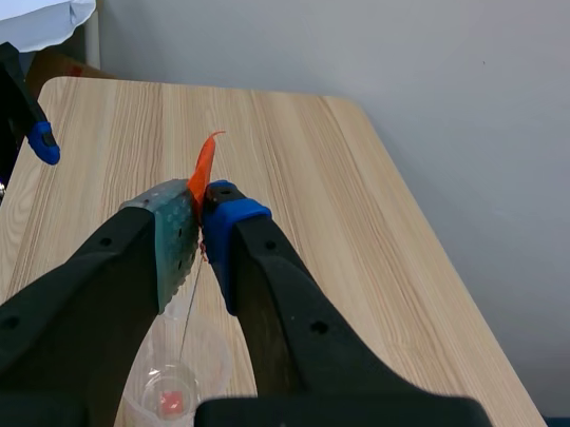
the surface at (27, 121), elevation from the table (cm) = 22.5
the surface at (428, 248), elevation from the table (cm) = 0.0
